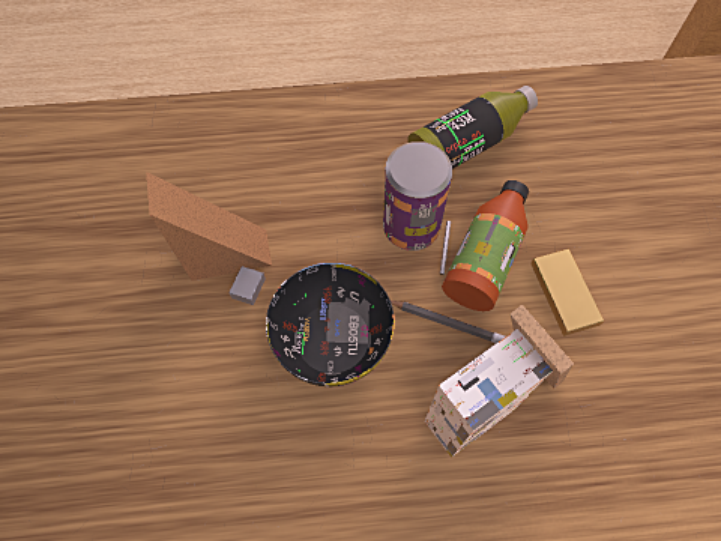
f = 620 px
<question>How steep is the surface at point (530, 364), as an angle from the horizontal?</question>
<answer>0°.</answer>
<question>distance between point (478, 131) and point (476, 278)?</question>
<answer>0.188 m.</answer>
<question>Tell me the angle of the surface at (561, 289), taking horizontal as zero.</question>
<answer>0°.</answer>
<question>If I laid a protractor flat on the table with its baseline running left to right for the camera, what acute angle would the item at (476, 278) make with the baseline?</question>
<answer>64°.</answer>
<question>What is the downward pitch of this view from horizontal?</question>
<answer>65°.</answer>
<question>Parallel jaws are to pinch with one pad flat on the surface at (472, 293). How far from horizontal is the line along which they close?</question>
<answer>1°.</answer>
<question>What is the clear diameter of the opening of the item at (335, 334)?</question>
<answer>0.125 m.</answer>
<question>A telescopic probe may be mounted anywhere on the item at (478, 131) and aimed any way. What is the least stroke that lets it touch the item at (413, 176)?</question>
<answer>0.027 m.</answer>
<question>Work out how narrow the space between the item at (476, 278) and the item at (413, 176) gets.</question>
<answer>0.030 m.</answer>
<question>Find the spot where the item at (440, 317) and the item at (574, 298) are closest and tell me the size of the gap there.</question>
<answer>0.061 m.</answer>
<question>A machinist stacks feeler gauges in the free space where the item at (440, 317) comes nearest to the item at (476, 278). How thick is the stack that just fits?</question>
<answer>0.018 m.</answer>
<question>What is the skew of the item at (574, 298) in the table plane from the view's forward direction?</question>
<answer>15°.</answer>
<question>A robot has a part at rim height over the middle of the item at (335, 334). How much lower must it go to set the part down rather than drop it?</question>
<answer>0.053 m.</answer>
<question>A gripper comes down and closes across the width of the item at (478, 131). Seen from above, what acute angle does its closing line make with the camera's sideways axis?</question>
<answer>59°.</answer>
